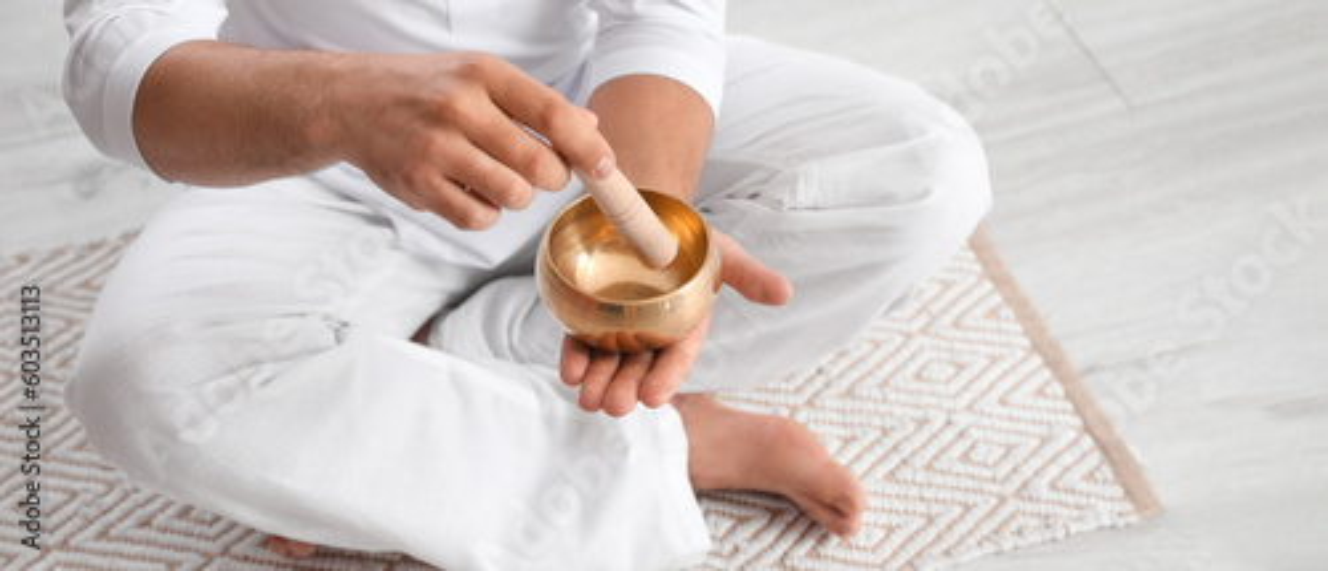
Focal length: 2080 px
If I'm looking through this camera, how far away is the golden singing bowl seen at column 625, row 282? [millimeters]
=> 1370
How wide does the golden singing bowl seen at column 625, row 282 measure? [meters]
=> 0.118
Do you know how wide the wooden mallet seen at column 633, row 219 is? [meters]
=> 0.024
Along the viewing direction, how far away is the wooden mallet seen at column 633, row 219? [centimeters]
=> 124.3
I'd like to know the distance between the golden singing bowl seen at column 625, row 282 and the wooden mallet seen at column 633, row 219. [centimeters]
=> 13.2
